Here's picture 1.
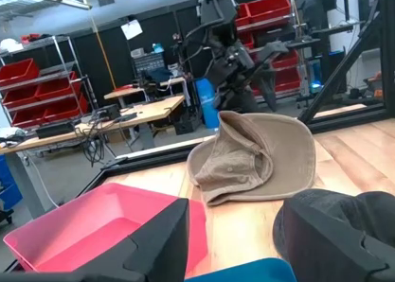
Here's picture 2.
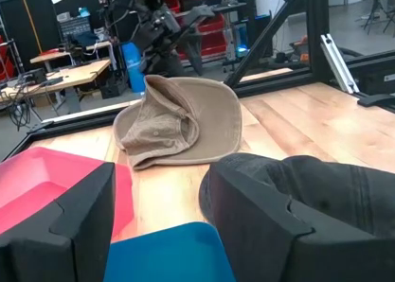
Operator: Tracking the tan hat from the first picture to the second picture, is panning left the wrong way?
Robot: no
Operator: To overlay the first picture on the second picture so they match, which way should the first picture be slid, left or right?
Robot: left
